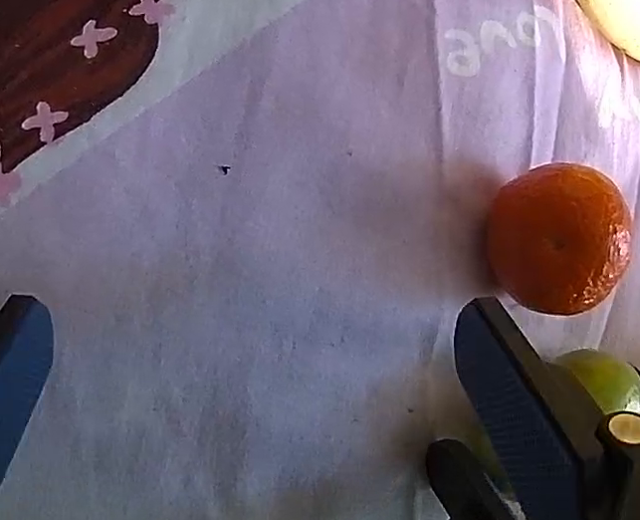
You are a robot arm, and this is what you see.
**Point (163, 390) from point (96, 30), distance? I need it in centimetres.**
About 8.8cm apart.

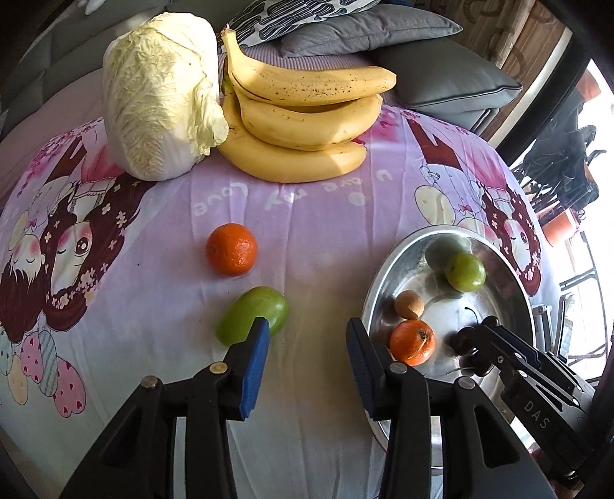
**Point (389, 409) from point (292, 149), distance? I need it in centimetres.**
About 21.5cm apart.

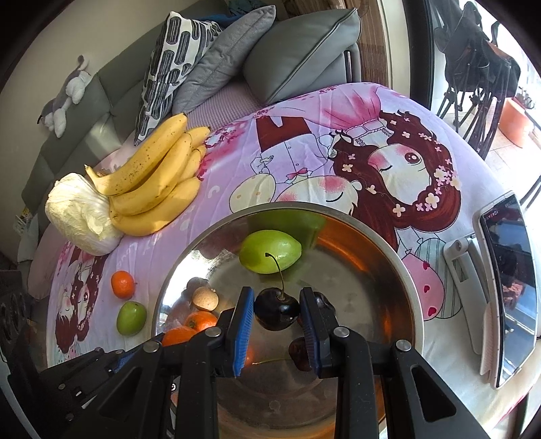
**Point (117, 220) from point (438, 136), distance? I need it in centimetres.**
About 49.4cm apart.

